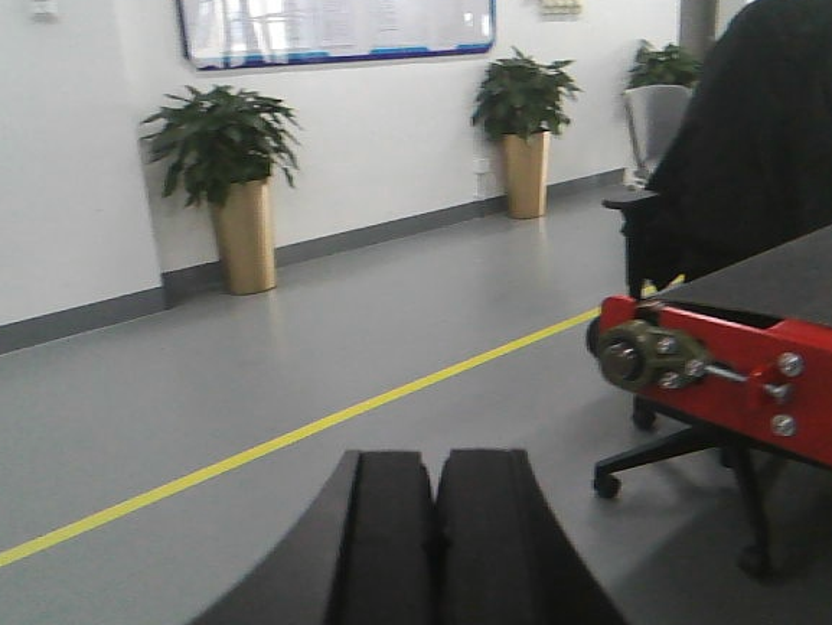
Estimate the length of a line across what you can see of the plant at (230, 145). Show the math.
Actual span: about 62.1 cm
Edges: (150, 145), (291, 145)
Apparent span = 291 - 150 = 141 px
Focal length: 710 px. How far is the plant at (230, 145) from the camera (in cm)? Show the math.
Distance from the camera = focal length * actual span / apparent span = 710 * 62.1 / 141 = 312.7 cm
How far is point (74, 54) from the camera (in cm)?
297.4
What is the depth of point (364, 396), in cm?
223.3
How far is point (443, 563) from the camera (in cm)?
9.0
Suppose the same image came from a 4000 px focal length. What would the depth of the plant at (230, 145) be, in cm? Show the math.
Distance from the camera = focal length * actual span / apparent span = 4000 * 62.1 / 141 = 1761.7 cm
